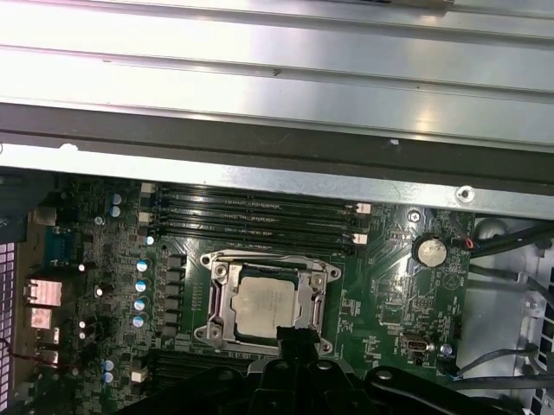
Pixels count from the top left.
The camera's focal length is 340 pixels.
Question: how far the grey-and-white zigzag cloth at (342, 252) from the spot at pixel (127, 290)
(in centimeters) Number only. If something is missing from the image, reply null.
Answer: null

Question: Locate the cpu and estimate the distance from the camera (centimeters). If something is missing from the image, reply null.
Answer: (270, 306), 24.7 centimeters

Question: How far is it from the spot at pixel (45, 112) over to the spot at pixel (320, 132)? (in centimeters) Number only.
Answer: 8.1

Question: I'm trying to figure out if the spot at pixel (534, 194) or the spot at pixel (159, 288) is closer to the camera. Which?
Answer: spot at pixel (534, 194)

